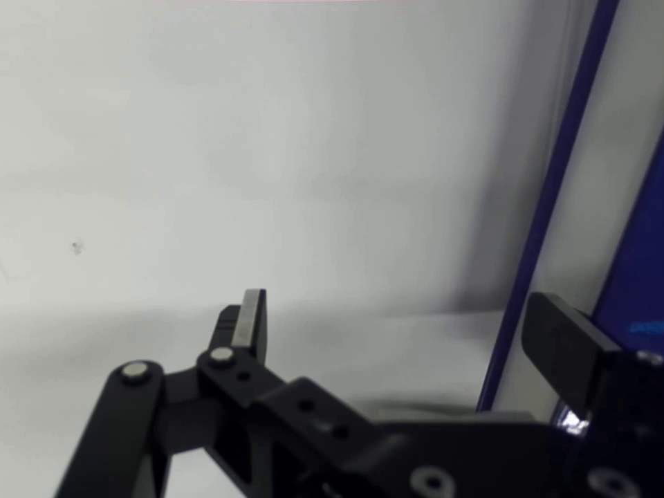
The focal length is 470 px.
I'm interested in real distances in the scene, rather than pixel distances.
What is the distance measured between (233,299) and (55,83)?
0.098m

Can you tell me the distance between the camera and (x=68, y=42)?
0.452ft

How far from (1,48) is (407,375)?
21.0 centimetres

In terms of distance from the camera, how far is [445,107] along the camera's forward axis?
18.5 cm

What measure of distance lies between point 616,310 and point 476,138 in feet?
0.265

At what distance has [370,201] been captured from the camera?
0.192 m

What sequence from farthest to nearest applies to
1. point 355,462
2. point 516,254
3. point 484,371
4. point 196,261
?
point 484,371
point 516,254
point 196,261
point 355,462

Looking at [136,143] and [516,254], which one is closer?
[136,143]

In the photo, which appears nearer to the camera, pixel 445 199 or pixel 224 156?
pixel 224 156

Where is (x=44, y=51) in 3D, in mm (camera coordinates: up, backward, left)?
(59, -137, 86)

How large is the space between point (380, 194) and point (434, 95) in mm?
42

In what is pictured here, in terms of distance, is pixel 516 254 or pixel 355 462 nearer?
pixel 355 462

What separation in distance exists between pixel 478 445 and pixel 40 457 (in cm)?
18.7

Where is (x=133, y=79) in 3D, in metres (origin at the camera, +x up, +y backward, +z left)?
(0.054, -0.147, 0.063)

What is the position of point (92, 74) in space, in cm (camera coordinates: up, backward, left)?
(5.5, -14.3, 7.5)

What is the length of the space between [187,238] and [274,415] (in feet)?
0.337

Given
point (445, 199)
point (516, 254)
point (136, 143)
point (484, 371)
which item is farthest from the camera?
point (484, 371)

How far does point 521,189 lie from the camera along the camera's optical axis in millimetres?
213

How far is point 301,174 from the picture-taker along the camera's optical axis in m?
0.178

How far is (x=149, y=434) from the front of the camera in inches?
3.45

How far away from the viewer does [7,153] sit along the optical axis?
14.4cm

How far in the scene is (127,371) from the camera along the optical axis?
10.3 centimetres

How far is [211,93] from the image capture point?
0.157m
